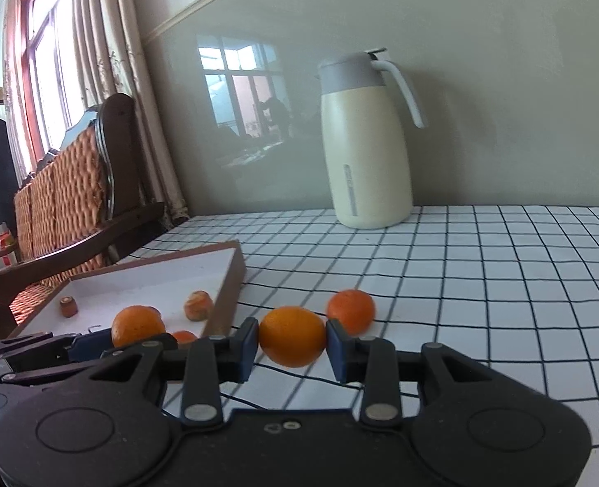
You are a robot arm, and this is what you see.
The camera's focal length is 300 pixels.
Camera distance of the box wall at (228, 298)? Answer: Around 31.2 centimetres.
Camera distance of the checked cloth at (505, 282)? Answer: Around 26.7 centimetres.
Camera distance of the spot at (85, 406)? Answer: Around 4.8 centimetres.
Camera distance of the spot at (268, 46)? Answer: Around 54.4 centimetres.
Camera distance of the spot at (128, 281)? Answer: Around 42.5 centimetres.
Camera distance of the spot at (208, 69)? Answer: Around 62.5 centimetres.
